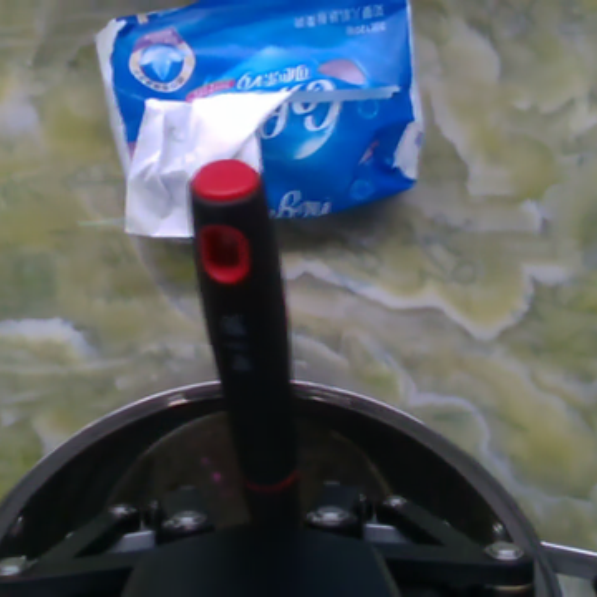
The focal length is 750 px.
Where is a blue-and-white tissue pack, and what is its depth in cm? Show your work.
Pixel: (317, 55)
Edges: (115, 130), (415, 84)
Span in pixels = sqrt((415 - 115)**2 + (130 - 84)**2) = 304 px
Actual span ~ 14.0 cm
Distance = focal length * actual span / span in pixels = 750 * 14.0 / 304 = 34.5 cm
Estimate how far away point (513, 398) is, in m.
0.408
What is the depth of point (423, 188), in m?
0.396
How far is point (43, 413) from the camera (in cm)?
39.8
